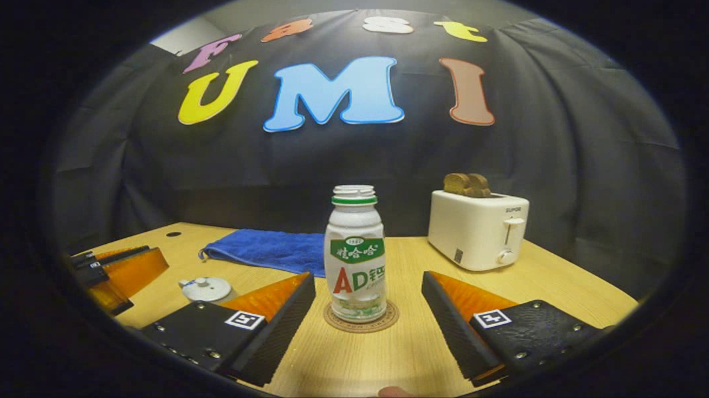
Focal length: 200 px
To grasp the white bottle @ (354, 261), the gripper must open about 5.7 cm.
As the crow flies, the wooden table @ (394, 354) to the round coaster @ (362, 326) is 6.0 cm.
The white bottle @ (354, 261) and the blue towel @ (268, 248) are 27.4 cm apart.
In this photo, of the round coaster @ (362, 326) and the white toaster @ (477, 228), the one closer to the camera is the round coaster.
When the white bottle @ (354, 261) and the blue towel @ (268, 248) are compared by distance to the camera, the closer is the white bottle.
